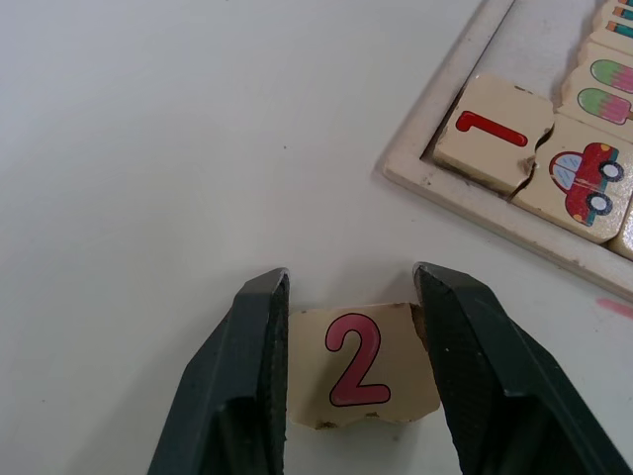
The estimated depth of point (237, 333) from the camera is 6.6 centimeters.
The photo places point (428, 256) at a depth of 10.5 centimeters.
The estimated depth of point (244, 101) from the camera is 12.5 centimeters.
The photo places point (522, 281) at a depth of 10.2 centimeters.
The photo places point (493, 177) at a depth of 10.8 centimeters.
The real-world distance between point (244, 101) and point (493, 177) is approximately 7.9 centimeters.
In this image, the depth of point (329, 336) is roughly 9.6 centimeters.
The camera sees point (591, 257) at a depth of 10.1 centimeters.
